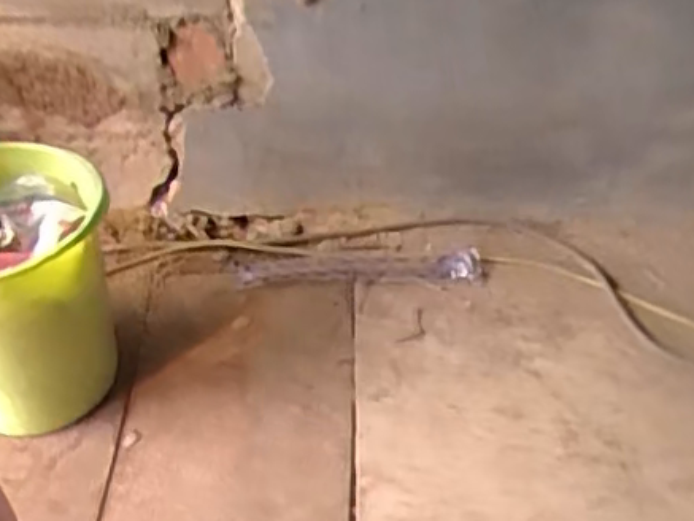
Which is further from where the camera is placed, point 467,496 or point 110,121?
point 110,121

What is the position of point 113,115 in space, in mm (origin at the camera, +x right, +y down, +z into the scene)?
(-300, -187, 1138)

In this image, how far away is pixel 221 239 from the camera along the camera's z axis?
4.143 ft

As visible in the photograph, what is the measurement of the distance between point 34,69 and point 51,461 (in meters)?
0.475

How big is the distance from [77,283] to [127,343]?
8.98 inches

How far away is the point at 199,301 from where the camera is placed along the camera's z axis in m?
1.182

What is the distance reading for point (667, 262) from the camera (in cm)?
133.4

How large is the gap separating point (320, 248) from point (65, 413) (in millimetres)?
412

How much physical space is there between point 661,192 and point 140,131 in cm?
73.7

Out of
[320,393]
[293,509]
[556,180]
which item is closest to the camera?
[293,509]

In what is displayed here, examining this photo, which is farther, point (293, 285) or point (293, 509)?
point (293, 285)

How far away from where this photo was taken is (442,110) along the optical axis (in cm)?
117.0

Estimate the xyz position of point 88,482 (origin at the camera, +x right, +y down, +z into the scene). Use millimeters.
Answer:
(-291, 250, 997)

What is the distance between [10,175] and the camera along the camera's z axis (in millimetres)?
965

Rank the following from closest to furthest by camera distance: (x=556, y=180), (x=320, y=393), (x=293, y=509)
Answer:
(x=293, y=509), (x=320, y=393), (x=556, y=180)

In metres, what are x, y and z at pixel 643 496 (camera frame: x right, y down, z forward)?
(0.342, 0.272, 1.052)

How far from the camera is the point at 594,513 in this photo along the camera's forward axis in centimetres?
102.8

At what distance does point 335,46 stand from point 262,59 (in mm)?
91

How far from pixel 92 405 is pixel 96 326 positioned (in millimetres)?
119

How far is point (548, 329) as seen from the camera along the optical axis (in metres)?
1.195

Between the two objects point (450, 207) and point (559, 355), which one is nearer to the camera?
point (559, 355)

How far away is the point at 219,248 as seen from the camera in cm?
123.2

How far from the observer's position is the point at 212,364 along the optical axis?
1120mm
